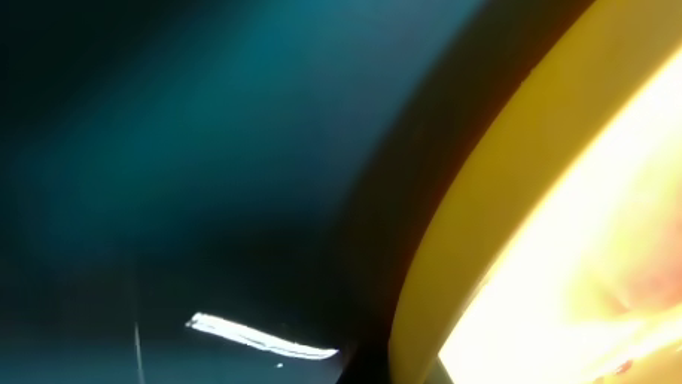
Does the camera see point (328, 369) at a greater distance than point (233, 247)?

Yes

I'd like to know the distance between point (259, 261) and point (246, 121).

Approx. 2.5cm

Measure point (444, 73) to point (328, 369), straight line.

Approx. 6.6cm

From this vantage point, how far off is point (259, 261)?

Approx. 7.4cm

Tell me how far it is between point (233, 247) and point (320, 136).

Approx. 2.1cm

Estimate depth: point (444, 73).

Approx. 6.3cm

